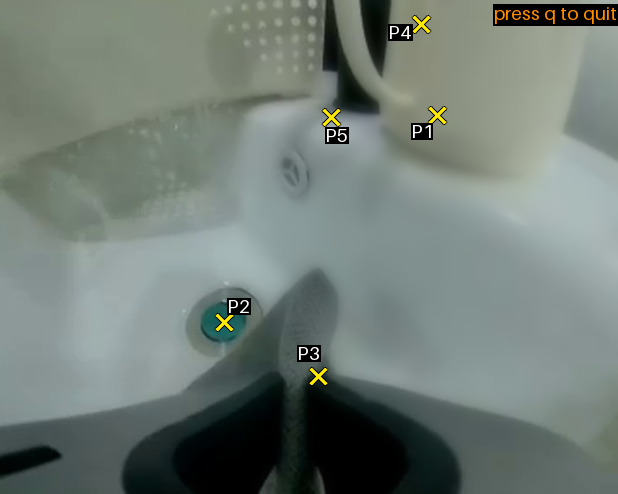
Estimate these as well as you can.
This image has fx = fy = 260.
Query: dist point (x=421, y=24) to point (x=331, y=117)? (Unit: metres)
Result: Straight line: 0.080 metres.
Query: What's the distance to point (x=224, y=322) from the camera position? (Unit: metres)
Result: The depth is 0.189 metres.
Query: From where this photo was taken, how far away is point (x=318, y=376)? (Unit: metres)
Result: Somewhere near 0.099 metres.
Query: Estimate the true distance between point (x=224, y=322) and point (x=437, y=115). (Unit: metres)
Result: Roughly 0.189 metres.
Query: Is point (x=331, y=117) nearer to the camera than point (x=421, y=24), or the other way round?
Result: The closer one is point (x=421, y=24).
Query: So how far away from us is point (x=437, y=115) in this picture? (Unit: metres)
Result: Estimated at 0.103 metres.
